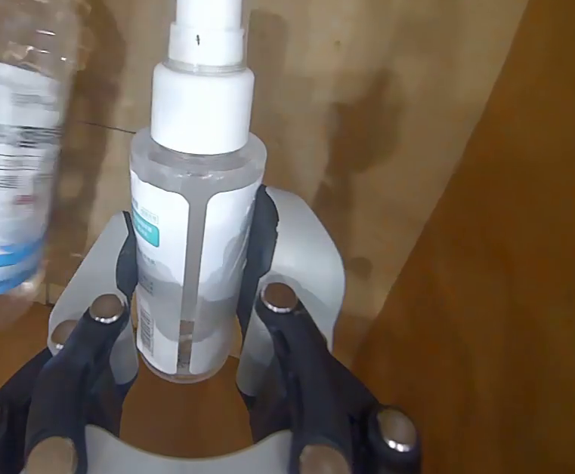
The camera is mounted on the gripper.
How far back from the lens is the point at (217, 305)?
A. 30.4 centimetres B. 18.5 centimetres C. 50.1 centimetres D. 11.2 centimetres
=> D
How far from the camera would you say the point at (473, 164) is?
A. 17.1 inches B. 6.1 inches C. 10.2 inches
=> B
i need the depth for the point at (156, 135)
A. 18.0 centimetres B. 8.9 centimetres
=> B
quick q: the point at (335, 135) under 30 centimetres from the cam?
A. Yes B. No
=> A
